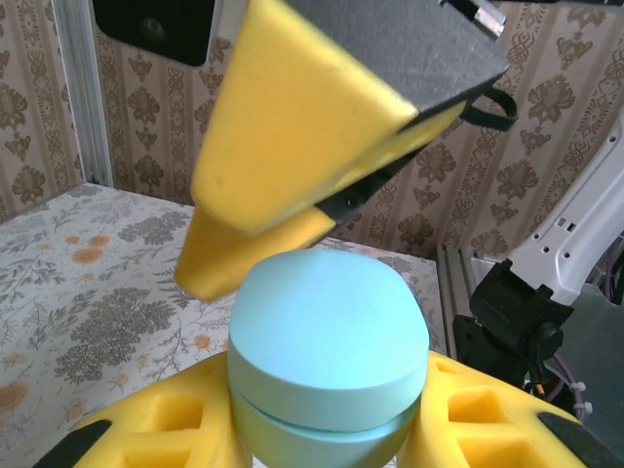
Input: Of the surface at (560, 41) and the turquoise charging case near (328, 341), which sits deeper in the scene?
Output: surface at (560, 41)
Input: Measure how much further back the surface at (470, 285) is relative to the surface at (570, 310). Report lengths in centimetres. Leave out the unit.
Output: 26
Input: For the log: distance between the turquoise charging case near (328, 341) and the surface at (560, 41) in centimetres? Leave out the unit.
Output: 67
